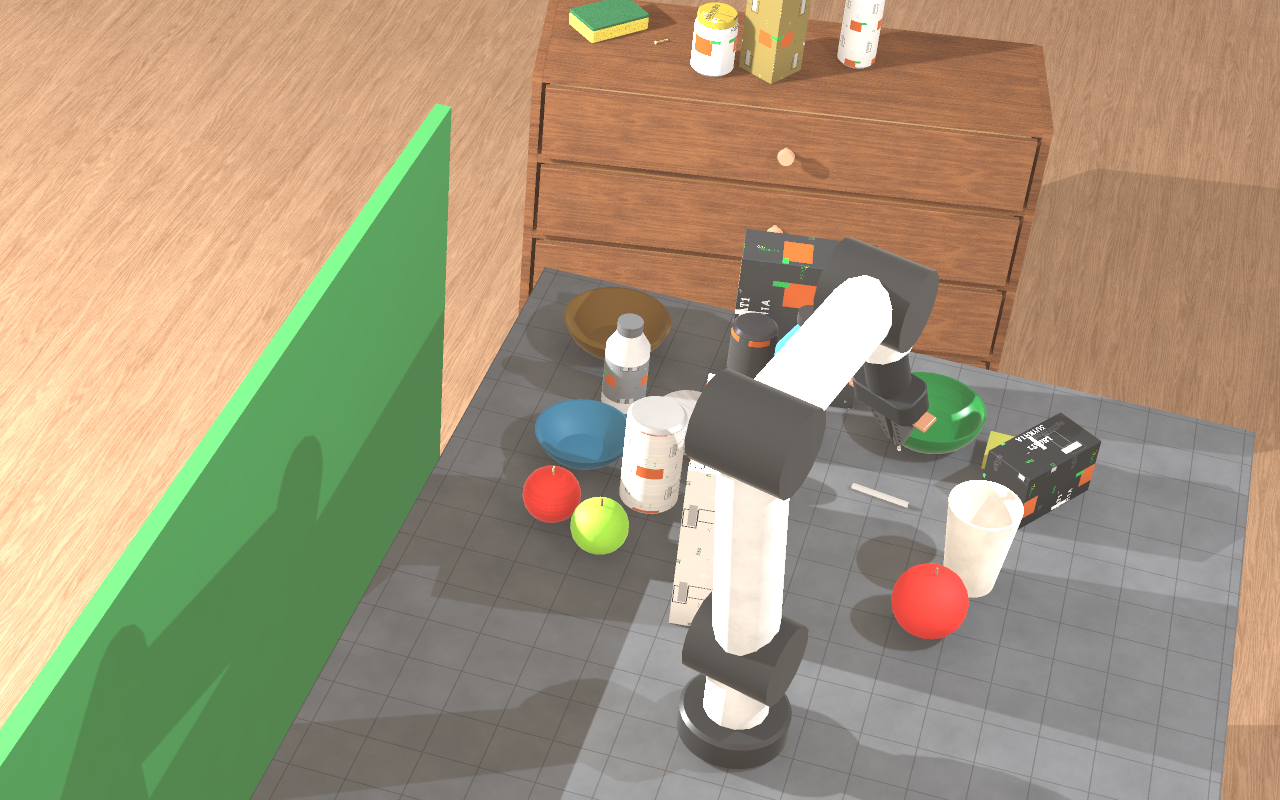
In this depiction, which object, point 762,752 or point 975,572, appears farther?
point 975,572

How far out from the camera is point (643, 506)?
2.451m

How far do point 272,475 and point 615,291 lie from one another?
0.543 m

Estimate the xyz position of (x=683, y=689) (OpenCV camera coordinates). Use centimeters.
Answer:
(4.3, 28.9, 221.5)

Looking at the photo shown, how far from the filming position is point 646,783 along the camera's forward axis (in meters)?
2.158

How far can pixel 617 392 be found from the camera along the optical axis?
2.577m

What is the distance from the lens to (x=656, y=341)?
2.679 m

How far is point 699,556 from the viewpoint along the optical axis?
2.267 metres

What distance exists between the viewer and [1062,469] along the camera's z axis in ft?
8.148

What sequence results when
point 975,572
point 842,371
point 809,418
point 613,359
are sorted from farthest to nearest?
point 613,359
point 975,572
point 842,371
point 809,418

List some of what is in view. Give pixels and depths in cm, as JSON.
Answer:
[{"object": "box", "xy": [1045, 465], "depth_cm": 246.7}]

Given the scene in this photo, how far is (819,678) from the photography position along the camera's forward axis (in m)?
2.287

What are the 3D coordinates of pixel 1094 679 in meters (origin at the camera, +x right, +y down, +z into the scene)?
(0.475, 0.292, 2.319)

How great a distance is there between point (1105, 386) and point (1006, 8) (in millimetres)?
1472

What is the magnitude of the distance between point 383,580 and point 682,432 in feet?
1.175

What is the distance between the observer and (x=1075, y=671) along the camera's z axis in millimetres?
2326

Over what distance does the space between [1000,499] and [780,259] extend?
377 mm
